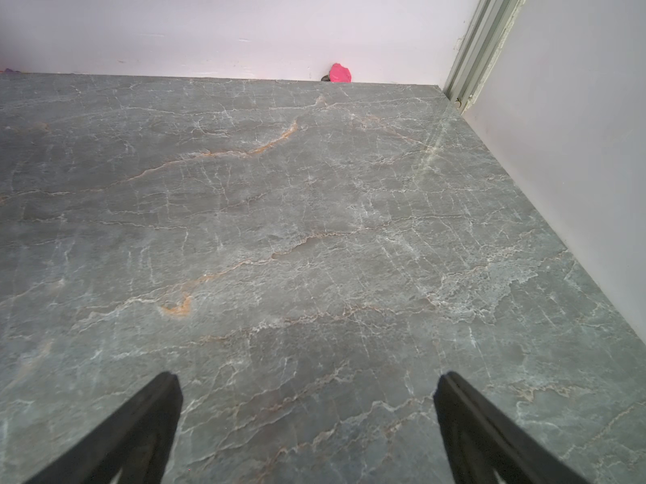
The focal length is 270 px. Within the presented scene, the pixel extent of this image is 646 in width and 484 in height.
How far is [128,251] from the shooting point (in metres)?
0.186

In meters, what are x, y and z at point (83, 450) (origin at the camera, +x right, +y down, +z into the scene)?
(-0.054, 0.044, 0.059)

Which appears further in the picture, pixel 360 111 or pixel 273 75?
pixel 273 75

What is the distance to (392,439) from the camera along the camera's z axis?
14.5 centimetres

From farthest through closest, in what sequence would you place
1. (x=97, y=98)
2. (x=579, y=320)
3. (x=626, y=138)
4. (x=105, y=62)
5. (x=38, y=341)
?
(x=105, y=62) > (x=97, y=98) > (x=626, y=138) > (x=579, y=320) > (x=38, y=341)

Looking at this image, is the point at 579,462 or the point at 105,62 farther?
the point at 105,62

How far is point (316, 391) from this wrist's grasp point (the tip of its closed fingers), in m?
0.063

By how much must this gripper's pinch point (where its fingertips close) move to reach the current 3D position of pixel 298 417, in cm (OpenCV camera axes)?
(-0.7, 3.7, 4.8)

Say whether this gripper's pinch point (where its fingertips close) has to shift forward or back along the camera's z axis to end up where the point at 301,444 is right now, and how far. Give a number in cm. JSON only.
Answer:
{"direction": "forward", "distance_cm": 4.1}

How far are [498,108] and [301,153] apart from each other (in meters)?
0.298

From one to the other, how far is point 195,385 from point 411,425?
117mm

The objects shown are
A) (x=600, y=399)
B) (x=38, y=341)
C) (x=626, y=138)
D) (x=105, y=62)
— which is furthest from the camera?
(x=105, y=62)

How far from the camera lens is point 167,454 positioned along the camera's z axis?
90 millimetres

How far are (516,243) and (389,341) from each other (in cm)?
14.6

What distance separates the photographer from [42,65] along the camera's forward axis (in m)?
0.323

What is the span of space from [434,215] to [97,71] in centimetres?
44.8

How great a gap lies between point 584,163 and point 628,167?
0.118 feet

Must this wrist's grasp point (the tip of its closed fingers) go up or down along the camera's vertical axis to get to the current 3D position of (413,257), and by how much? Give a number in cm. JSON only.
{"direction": "up", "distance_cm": 3.8}

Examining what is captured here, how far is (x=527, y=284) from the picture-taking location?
21.3 cm

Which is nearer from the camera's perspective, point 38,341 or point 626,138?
point 38,341

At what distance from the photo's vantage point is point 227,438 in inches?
5.29

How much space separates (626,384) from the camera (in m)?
0.178

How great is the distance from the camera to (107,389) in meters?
0.138

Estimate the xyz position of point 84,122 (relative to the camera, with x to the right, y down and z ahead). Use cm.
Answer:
(-24.9, -11.7, 26.4)

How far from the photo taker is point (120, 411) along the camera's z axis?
70 mm

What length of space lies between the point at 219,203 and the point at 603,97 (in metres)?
0.370

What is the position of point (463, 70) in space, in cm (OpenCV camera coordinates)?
(21.0, -24.2, 41.8)
